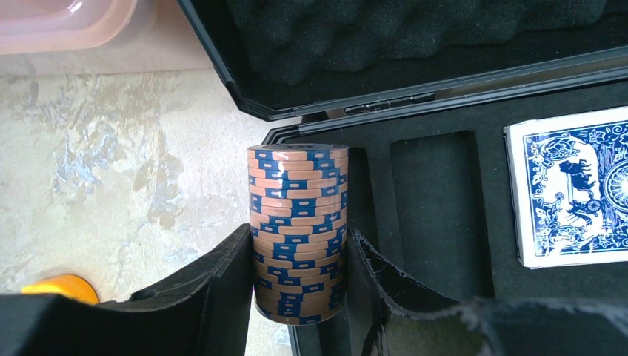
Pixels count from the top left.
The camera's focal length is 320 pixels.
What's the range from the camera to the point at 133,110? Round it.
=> roughly 24 cm
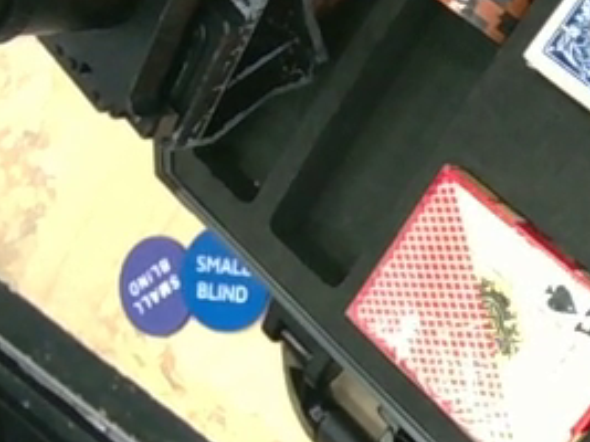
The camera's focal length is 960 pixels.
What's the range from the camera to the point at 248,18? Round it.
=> roughly 28 cm
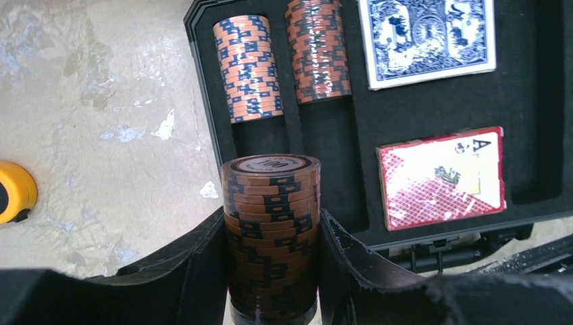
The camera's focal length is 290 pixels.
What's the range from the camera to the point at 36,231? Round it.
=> roughly 28 cm
